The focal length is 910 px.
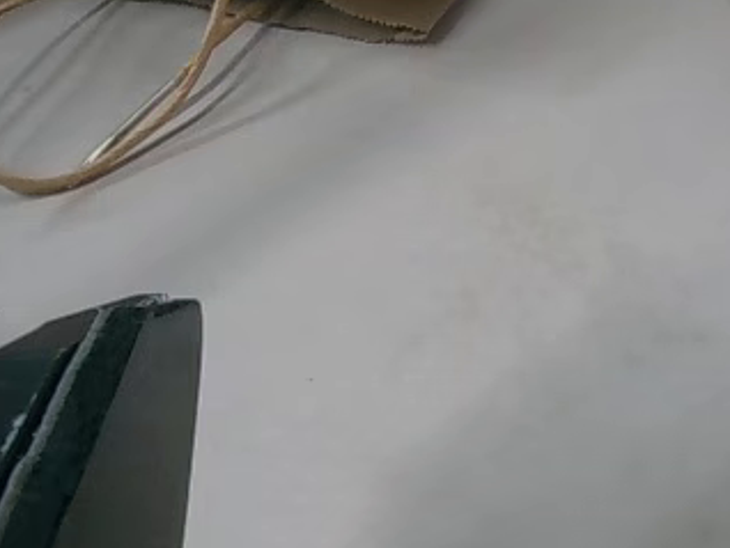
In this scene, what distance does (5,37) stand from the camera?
1.113 ft

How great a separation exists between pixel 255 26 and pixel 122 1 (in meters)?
0.069

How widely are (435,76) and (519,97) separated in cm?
2.8

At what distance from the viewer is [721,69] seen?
219 mm

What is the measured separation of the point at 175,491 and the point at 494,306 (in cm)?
12.5

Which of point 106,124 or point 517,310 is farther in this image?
point 106,124

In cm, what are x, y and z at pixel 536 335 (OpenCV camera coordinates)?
(3.7, 1.3, 19.3)

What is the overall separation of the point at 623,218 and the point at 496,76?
0.205 ft

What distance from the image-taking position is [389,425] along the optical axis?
0.192m

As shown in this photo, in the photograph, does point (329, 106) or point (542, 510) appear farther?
point (329, 106)

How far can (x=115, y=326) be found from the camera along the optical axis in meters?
0.079

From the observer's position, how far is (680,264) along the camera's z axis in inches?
7.56

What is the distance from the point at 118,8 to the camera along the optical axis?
0.328 meters

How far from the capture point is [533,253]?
20.6 centimetres

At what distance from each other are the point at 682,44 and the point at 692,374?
97 millimetres

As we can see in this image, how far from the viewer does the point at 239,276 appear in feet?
0.754

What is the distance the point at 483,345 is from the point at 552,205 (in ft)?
0.132

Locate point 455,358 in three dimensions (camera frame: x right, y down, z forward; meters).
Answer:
(0.020, 0.018, 0.196)

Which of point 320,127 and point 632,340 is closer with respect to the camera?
point 632,340

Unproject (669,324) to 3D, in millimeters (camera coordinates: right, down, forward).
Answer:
(63, 10, 184)

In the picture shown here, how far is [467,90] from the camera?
24.5 centimetres
